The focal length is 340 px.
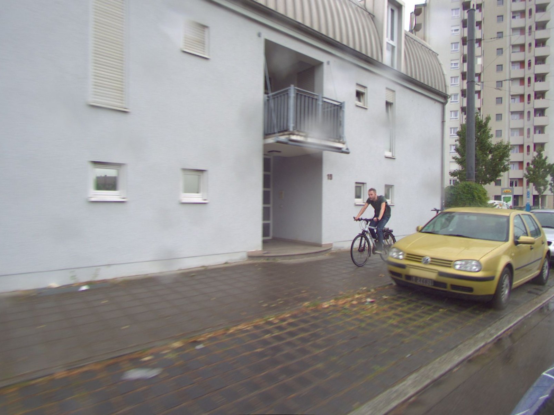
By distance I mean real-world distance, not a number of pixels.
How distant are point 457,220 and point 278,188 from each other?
5541 millimetres

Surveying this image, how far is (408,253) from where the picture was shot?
548 cm

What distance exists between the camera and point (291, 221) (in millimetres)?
10594

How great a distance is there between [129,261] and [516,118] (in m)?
65.7

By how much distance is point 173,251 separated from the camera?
678 centimetres

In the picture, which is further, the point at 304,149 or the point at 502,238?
the point at 304,149

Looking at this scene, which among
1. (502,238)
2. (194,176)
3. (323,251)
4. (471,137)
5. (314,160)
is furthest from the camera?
(471,137)

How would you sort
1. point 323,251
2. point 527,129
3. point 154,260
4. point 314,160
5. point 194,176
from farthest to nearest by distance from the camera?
1. point 527,129
2. point 314,160
3. point 323,251
4. point 194,176
5. point 154,260

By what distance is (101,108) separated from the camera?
19.4 feet

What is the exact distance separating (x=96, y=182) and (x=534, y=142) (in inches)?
2575

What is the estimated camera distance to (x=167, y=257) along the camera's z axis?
669cm

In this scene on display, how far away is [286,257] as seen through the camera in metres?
8.17

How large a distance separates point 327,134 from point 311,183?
193cm

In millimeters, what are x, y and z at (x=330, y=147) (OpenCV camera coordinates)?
(1340, -1444, 8589)

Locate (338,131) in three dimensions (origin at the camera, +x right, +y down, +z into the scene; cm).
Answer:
(177, -208, 983)

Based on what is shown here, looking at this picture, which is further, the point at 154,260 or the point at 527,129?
the point at 527,129

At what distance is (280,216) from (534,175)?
2734 centimetres

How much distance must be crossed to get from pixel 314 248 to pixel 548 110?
208 feet

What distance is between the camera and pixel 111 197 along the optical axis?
6.13 m

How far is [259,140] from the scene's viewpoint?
26.6 ft

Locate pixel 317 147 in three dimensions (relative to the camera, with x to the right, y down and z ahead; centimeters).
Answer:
(99, -141, 834)

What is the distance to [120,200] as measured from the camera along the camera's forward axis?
6.13 meters

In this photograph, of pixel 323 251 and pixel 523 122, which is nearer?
pixel 323 251
